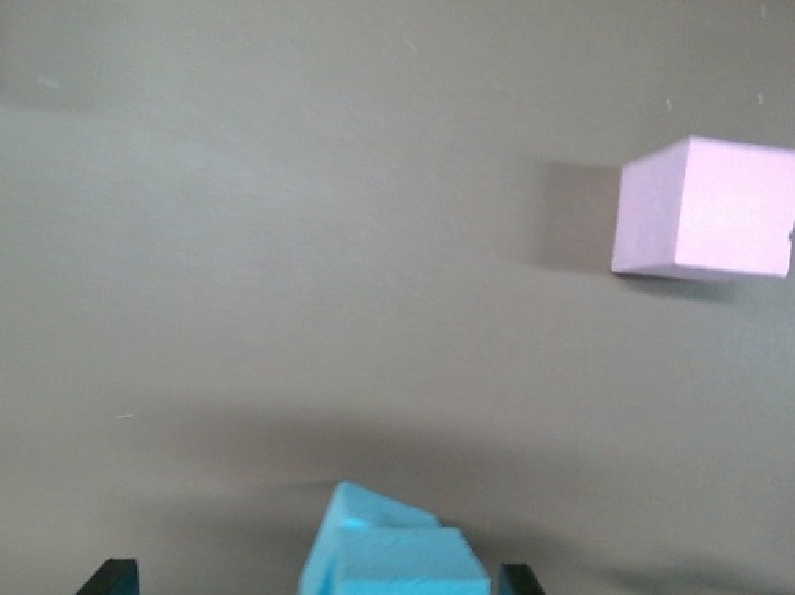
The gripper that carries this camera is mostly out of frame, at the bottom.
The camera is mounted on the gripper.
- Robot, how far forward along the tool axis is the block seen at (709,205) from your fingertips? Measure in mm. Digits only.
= 132
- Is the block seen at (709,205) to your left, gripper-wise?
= No
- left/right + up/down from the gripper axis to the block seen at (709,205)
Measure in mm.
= right 175; up 117
